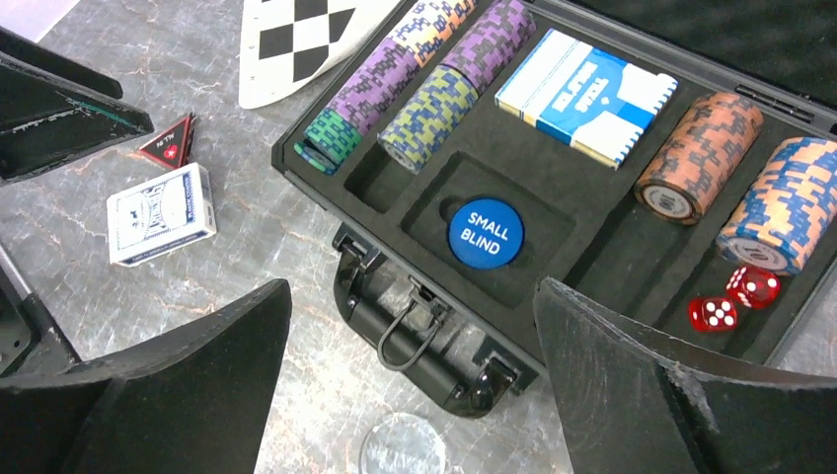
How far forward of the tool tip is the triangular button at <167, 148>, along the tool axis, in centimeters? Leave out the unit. 24.0
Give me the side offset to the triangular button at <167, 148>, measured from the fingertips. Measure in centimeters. left by 23.6
